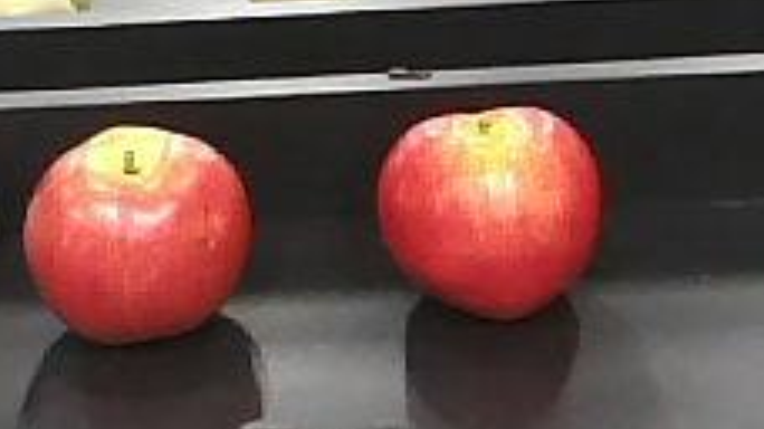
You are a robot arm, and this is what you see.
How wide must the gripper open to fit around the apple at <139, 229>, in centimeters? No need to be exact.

About 10 centimeters.

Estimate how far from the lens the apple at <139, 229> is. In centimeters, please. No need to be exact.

The depth is 69 centimeters.

